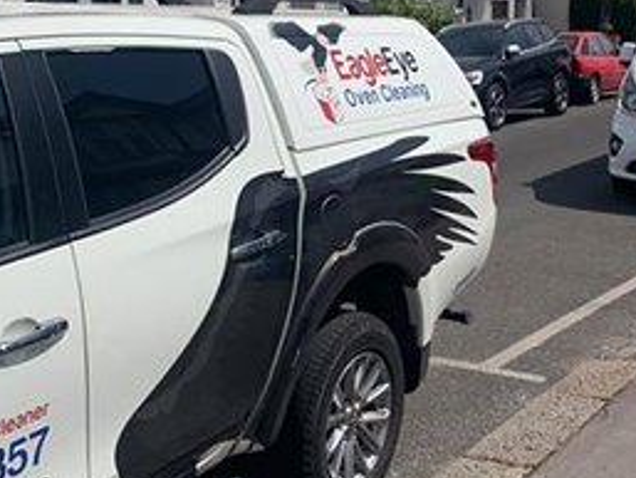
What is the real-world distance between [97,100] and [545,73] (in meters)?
16.9

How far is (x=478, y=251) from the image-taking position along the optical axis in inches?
192

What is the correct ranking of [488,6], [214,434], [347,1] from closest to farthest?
[214,434] < [347,1] < [488,6]

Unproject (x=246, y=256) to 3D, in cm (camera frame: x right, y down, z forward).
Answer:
(-21, 5, 337)

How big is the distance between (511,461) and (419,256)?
0.94 m

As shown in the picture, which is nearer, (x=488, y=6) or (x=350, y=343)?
(x=350, y=343)

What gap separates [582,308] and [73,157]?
191 inches

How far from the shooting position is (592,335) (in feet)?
21.3

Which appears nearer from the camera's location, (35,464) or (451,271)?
(35,464)

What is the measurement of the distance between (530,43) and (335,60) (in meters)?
15.7

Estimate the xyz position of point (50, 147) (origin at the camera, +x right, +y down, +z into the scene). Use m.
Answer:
(-0.68, -0.23, 2.86)

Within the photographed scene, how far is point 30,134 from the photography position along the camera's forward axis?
2.83 m

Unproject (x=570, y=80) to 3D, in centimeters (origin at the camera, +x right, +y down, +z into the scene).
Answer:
(490, -307, 2124)

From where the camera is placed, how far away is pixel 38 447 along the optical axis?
9.04 feet

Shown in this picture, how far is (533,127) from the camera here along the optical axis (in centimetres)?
1781

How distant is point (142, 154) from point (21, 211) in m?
0.48

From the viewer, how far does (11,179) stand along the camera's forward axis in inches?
109

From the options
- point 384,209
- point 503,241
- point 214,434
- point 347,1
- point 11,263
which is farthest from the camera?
point 503,241

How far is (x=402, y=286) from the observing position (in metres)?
4.29

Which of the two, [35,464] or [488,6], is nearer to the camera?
[35,464]

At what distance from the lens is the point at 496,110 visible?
693 inches

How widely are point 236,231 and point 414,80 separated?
154cm

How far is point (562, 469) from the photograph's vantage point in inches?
173
